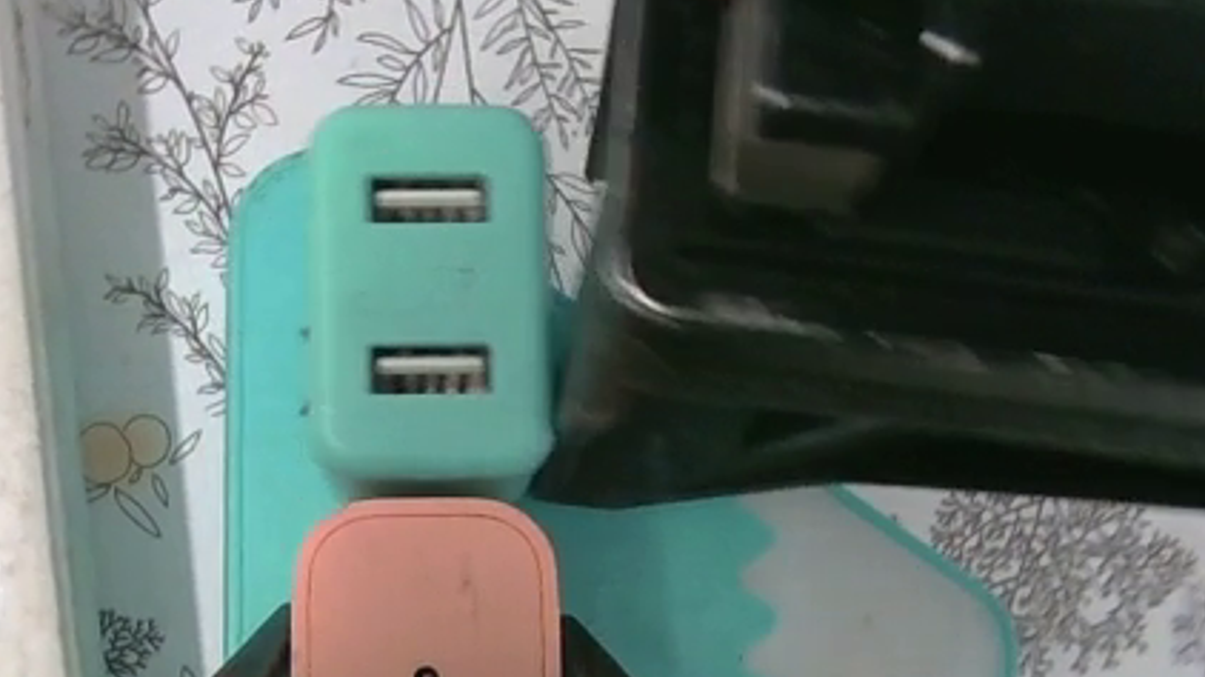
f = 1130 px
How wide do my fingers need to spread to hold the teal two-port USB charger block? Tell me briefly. Close to 2.5 cm.
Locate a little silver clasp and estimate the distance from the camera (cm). I'd need a view that shows the little silver clasp, and this one doesn't.
